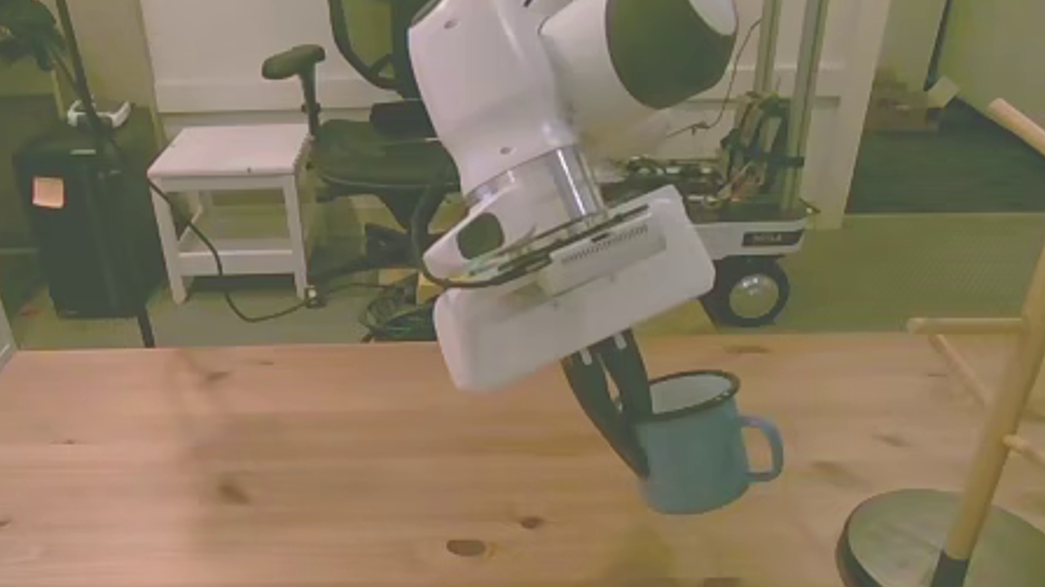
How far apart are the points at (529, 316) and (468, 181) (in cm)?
9.9
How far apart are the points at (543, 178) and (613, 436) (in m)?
0.18
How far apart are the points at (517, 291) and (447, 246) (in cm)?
6.0
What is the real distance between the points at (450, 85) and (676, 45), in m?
0.14
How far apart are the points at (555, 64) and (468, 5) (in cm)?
8.0
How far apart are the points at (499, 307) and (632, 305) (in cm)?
9.4
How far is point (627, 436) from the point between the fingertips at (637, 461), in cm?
2.5
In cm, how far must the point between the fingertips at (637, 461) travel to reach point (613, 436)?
2.8
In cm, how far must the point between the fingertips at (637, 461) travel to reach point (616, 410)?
4.3
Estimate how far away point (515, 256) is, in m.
0.60
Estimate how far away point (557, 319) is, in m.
0.62
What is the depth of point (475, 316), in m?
0.60
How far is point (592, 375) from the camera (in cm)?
63.0
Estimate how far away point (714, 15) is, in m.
0.58
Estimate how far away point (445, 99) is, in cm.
59.8
